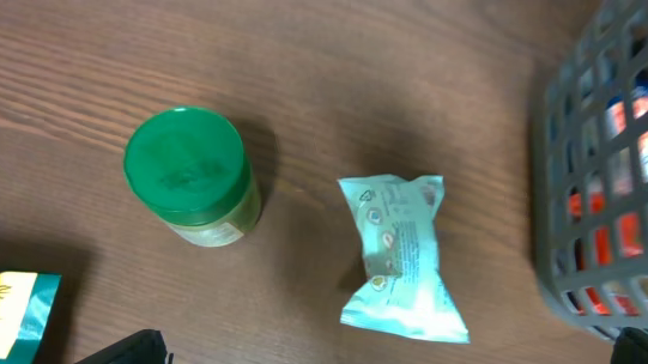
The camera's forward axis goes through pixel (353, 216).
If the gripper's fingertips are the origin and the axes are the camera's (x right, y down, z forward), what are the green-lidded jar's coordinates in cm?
(-9.2, -6.3, 12.1)

